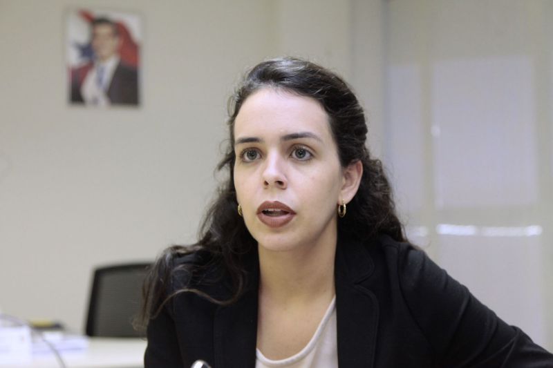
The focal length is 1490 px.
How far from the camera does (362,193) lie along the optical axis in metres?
3.21

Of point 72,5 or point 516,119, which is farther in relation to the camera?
point 72,5

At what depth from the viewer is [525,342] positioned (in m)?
2.88

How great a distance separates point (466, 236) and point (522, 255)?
702mm

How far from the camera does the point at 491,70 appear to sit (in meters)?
7.43

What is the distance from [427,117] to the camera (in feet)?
27.1

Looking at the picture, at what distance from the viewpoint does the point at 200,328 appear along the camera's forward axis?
9.76ft

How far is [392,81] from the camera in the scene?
8.94 m

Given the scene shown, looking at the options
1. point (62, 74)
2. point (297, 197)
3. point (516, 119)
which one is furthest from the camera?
point (62, 74)

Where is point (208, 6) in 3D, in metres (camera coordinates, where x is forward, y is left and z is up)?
(9.20, 0.42, 1.10)

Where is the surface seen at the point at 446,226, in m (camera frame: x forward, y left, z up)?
(8.03, -0.92, -0.23)

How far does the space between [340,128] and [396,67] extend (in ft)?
19.7

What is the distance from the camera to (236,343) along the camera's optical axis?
295 cm

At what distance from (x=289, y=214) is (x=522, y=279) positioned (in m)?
4.52

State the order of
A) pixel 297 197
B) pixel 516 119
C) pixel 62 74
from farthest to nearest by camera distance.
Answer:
pixel 62 74, pixel 516 119, pixel 297 197

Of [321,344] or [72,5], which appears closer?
[321,344]

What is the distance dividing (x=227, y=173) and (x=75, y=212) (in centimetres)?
501

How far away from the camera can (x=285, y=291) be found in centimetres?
309

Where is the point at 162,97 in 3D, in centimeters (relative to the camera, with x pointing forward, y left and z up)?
(889, 68, 52)

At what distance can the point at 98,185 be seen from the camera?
8531 mm

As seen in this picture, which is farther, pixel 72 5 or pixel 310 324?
pixel 72 5

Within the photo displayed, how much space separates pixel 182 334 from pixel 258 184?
43cm

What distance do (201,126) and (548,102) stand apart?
284 centimetres
